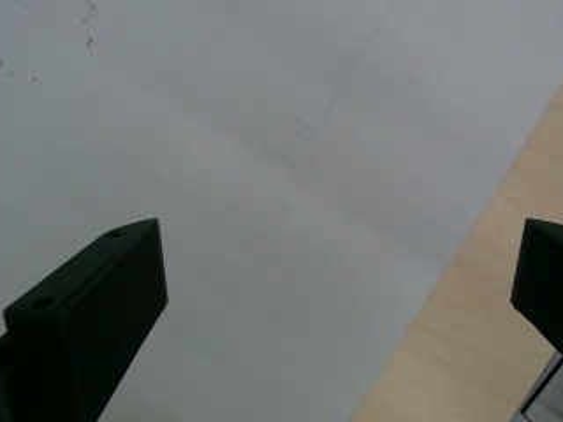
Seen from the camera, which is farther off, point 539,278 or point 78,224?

point 78,224

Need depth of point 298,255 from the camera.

Looks like 260mm.

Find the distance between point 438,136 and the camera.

I'd say 255mm.

